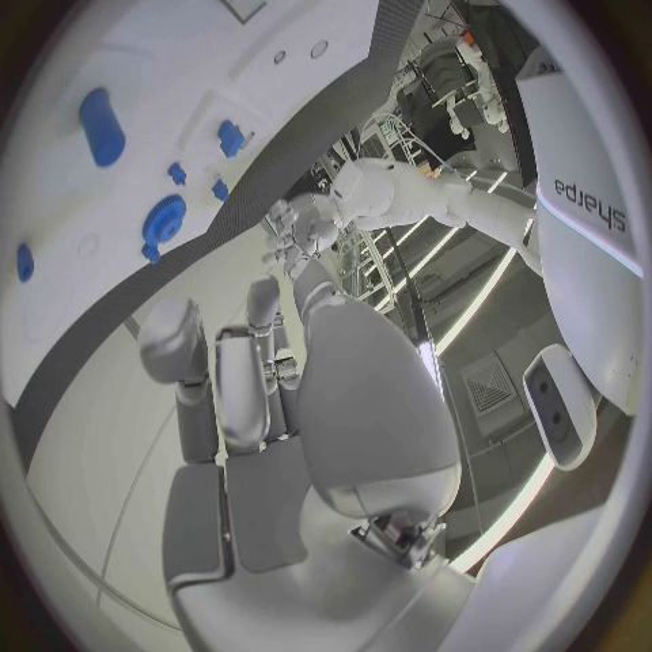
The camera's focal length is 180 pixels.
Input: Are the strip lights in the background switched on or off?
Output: Switched on
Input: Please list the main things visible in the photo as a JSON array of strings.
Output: ["blue cylinder", "blue gear", "small blue parts", "white surface", "grey robotic hand", "white robotic arm", "strip lights"]
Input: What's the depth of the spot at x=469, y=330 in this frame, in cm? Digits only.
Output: 224.2
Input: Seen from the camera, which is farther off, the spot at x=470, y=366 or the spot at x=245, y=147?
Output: spot at x=470, y=366
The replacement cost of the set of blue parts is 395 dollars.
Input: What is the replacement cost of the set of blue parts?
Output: The replacement cost of the set is 395 dollars.
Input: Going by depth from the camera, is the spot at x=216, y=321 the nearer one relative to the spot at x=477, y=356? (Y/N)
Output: Y.
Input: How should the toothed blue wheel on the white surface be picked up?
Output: Grip it gently by its outer rim.
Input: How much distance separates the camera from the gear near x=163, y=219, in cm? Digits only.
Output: 15.0
